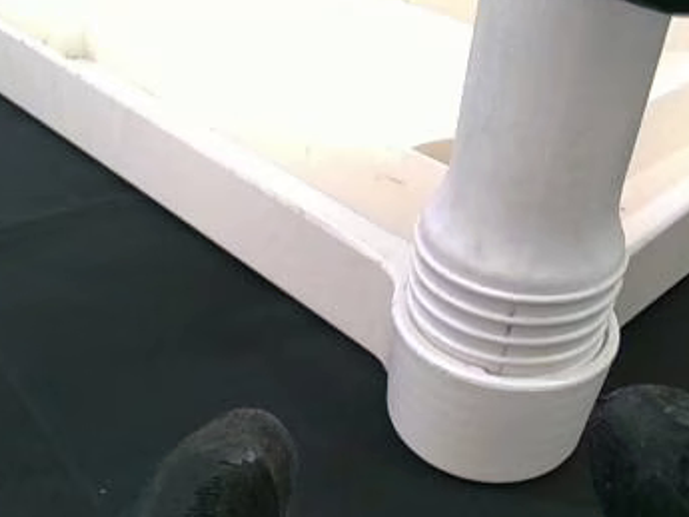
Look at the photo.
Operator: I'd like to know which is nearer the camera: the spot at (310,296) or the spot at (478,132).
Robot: spot at (478,132)
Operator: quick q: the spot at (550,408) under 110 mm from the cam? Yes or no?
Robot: no
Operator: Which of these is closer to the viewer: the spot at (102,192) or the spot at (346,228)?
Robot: spot at (346,228)
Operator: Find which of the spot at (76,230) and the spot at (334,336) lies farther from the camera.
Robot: spot at (76,230)
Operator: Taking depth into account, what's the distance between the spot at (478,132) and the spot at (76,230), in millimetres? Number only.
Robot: 184
